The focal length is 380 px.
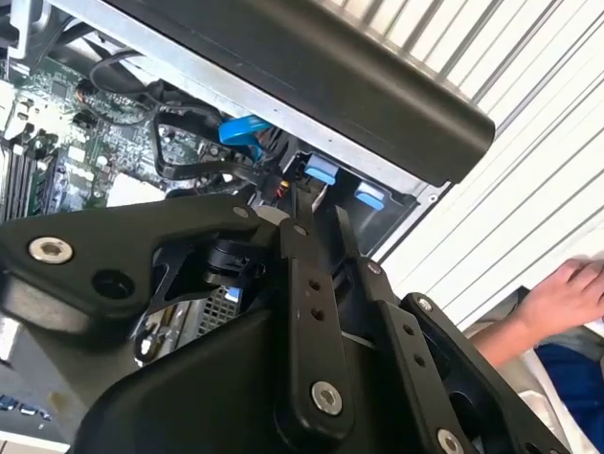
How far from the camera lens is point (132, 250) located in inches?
3.06

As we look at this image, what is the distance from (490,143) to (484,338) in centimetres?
55.5

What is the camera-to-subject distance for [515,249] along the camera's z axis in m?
0.427

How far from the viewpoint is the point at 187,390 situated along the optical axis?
0.205ft

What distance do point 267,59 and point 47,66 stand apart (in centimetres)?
24.4

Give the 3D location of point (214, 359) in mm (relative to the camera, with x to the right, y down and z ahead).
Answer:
(-16, 25, 70)

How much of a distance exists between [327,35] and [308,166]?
0.205 feet

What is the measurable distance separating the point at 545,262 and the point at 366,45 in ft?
1.323

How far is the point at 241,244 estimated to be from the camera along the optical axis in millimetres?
111

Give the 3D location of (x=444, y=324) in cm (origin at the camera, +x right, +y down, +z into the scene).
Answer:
(4.2, 2.9, 11.2)

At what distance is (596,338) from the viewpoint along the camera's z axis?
71.6 cm

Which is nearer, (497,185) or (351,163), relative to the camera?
(351,163)

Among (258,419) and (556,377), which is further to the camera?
(556,377)

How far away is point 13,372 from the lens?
0.069 metres

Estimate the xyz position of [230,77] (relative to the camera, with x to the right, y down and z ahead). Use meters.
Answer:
(-0.030, -0.062, 0.156)

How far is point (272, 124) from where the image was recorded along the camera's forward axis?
0.175 meters

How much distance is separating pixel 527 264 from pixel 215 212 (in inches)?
17.57

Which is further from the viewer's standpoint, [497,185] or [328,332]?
[497,185]

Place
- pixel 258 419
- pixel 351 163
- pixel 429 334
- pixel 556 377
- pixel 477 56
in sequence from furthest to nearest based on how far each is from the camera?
pixel 556 377, pixel 477 56, pixel 351 163, pixel 429 334, pixel 258 419

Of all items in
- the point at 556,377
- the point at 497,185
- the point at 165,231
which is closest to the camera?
the point at 165,231

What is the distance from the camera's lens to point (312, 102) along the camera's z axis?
0.162 meters

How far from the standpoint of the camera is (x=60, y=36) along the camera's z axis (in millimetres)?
190

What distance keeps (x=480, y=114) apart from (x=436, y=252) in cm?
28.0
